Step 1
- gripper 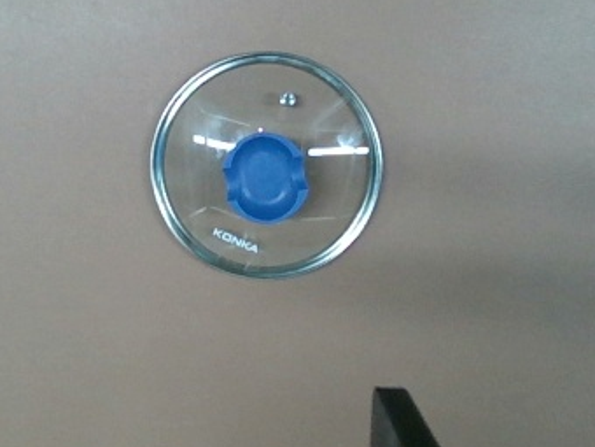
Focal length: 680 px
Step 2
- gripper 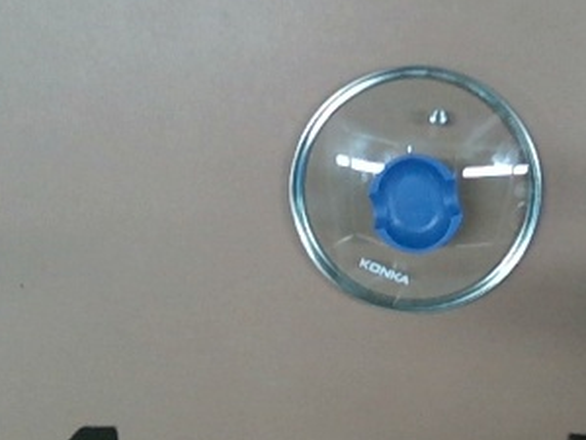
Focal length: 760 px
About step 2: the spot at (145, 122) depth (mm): 544
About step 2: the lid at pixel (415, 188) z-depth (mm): 463
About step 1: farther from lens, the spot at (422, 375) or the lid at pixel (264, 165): spot at (422, 375)
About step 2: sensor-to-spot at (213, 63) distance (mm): 530
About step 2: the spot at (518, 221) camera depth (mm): 517
